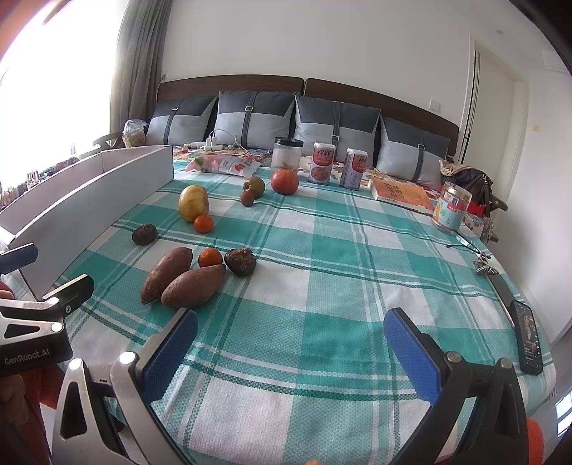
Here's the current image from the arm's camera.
Looking through the camera, the spot at pixel (x=243, y=63) is about 1.24 m away.
The camera sees the spot at pixel (x=231, y=63) at a depth of 1.24 m.
The distance between the lens and the spot at pixel (x=270, y=94) is 1.23 m.
The distance between the camera and the spot at pixel (x=213, y=81) comes out to 1.28 m.
